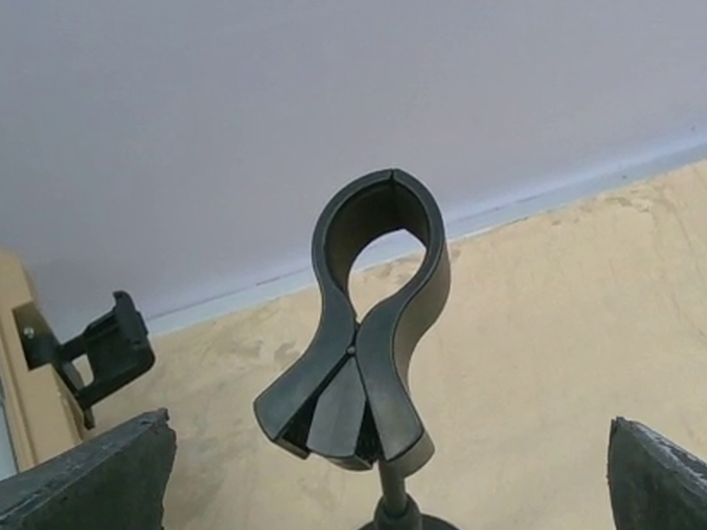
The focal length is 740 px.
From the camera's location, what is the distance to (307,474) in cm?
54.2

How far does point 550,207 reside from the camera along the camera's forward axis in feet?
2.29

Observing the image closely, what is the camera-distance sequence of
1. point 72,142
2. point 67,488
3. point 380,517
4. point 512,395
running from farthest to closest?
point 512,395
point 72,142
point 380,517
point 67,488

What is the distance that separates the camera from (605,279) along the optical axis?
633 millimetres

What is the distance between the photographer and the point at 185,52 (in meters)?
0.51

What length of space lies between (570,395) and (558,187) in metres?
0.24

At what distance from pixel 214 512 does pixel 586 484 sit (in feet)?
0.88

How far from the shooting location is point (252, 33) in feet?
1.68

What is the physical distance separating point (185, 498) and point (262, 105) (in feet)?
0.96

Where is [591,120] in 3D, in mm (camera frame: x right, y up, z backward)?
(223, 135, -677)

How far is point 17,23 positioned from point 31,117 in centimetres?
6.4

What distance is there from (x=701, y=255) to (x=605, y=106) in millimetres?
163

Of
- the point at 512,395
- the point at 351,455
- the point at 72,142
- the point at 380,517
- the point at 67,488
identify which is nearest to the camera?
the point at 67,488

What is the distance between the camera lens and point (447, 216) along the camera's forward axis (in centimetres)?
69.7

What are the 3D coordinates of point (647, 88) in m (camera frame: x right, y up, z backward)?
(0.275, 0.165, -0.671)

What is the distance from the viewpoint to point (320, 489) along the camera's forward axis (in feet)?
1.75

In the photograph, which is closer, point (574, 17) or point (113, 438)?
point (113, 438)

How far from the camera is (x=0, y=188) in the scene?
0.54 m

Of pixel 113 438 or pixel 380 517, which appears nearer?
pixel 113 438

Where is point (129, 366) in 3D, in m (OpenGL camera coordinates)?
(-0.131, -0.061, -0.448)

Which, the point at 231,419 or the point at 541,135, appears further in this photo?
the point at 541,135

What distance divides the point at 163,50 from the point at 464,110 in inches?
9.65

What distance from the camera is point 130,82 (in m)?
0.51
